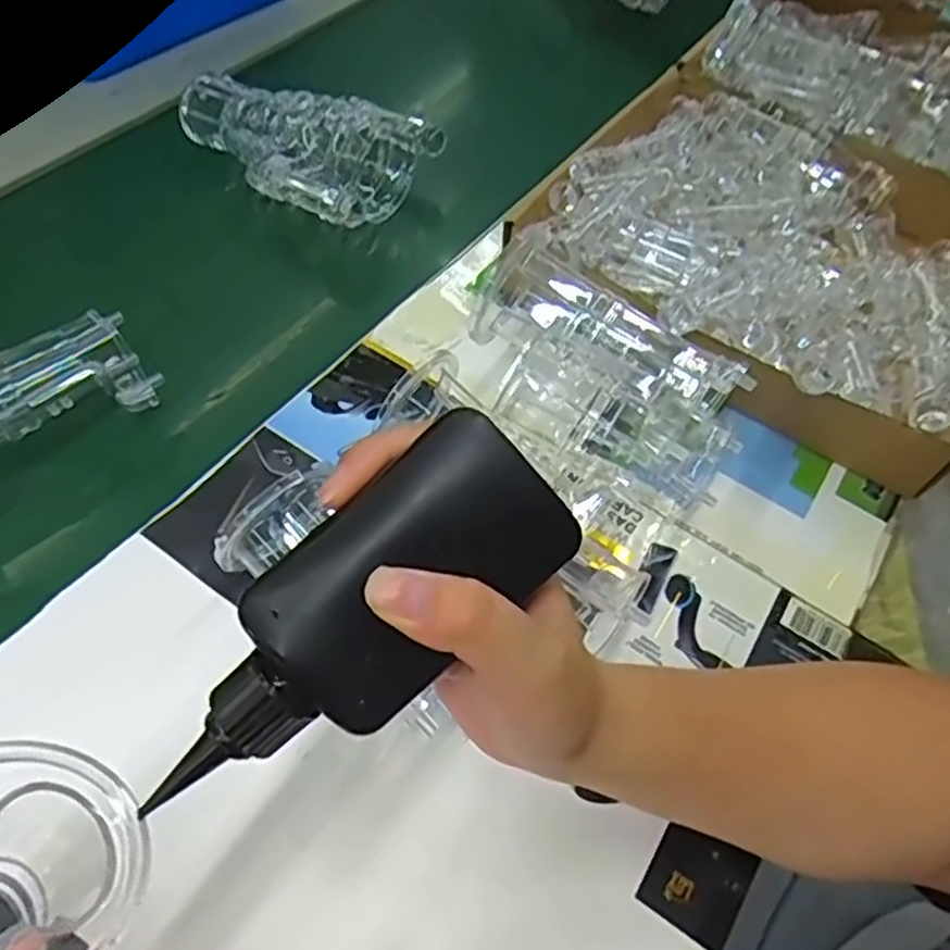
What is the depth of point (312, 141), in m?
0.556
